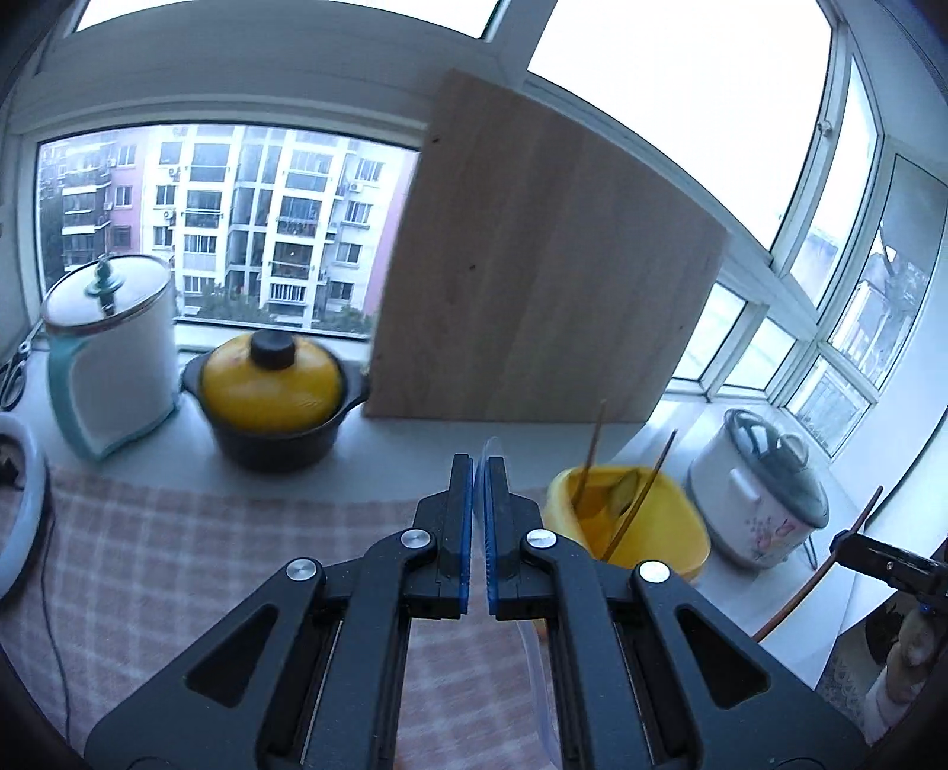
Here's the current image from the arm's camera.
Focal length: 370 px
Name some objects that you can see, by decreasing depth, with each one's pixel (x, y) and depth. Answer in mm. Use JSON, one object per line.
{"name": "wooden board", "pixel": [540, 270], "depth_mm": 420}
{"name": "white rice cooker", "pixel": [757, 495], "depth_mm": 358}
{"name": "yellow lidded black pot", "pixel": [272, 400], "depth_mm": 285}
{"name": "yellow plastic container", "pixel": [667, 528], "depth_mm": 283}

